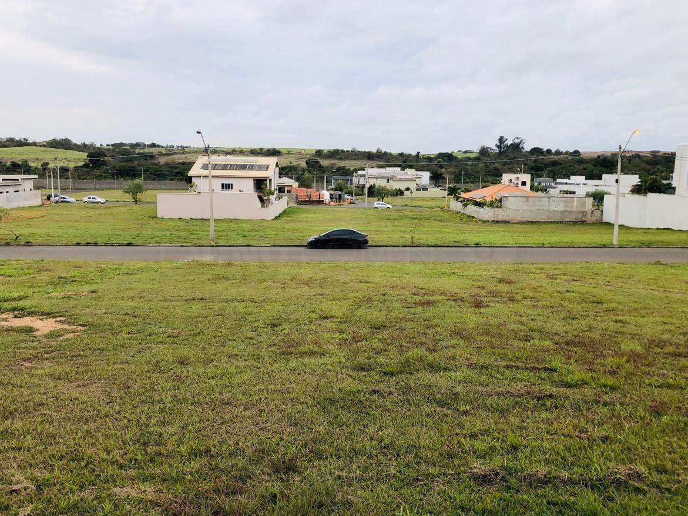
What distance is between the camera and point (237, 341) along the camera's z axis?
10.4 metres

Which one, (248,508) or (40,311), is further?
(40,311)

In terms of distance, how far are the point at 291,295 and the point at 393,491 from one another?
1064 centimetres

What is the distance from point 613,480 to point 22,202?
7047cm

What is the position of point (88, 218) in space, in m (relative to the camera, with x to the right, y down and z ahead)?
(-23.67, -3.67, 45.73)

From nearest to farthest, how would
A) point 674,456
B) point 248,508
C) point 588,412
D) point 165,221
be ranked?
point 248,508 < point 674,456 < point 588,412 < point 165,221

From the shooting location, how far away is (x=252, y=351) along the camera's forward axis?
9.73 metres

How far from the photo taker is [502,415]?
6.99m

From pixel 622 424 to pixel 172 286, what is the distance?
14.1m

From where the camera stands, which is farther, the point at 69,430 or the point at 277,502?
the point at 69,430

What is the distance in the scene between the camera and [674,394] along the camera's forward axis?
7.62m

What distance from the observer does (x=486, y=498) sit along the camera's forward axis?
16.8 ft

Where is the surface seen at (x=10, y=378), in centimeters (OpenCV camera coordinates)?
(-550, 198, 817)

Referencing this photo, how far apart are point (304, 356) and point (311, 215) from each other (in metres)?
44.7

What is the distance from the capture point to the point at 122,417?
682 centimetres

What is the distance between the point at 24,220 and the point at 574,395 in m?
48.2

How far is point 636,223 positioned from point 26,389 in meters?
46.7

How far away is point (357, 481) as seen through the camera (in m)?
5.44

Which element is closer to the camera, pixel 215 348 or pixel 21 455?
pixel 21 455

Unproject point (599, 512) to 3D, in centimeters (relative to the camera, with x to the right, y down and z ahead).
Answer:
(250, 250, 492)

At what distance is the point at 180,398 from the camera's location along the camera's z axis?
744cm

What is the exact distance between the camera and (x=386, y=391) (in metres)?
7.79

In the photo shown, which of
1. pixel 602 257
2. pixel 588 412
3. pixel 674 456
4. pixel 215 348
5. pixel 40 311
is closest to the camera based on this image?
pixel 674 456
